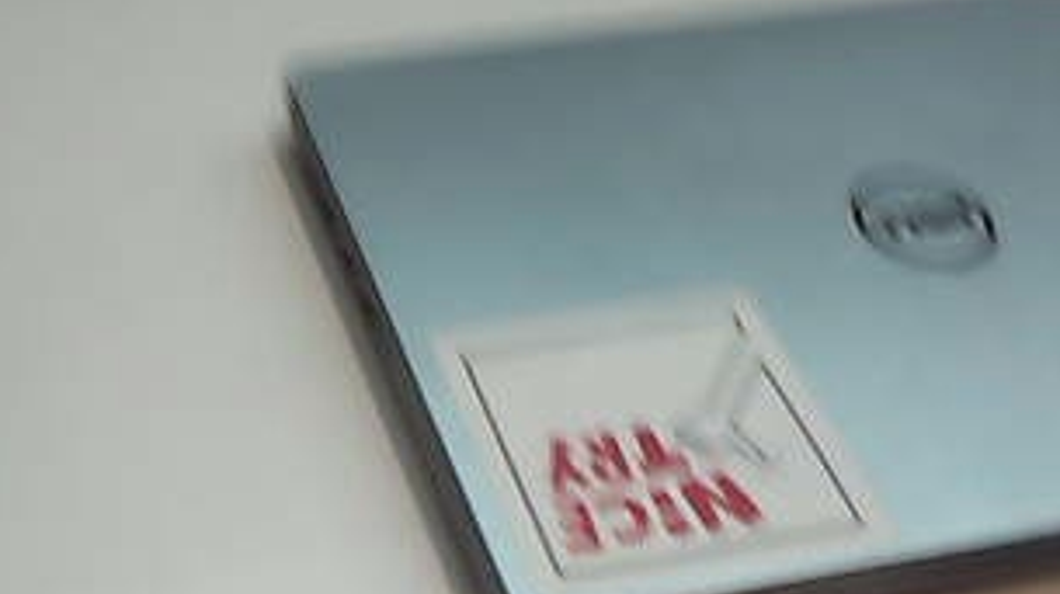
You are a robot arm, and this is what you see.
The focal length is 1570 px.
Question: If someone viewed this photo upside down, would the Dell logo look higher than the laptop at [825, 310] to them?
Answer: no

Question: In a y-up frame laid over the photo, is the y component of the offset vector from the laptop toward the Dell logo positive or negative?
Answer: positive

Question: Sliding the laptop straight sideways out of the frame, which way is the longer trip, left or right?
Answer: left

